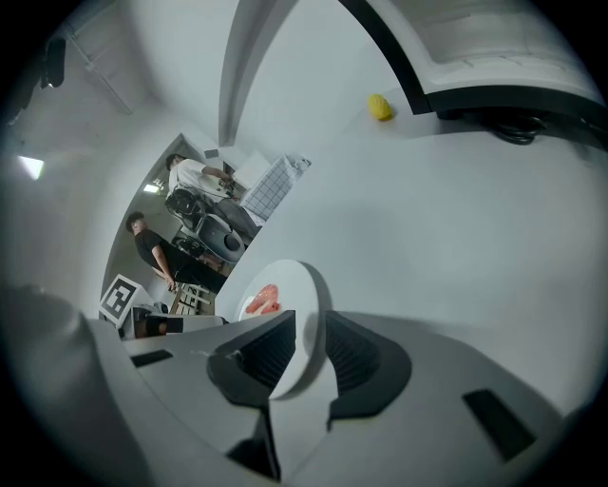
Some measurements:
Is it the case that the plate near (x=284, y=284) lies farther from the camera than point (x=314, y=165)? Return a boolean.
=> false
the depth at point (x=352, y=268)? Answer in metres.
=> 0.127 m
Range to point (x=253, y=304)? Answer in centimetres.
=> 18.0 cm
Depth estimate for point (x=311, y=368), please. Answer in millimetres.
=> 96 mm
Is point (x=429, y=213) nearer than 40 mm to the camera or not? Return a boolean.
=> false
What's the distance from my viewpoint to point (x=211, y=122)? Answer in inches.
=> 44.6 in
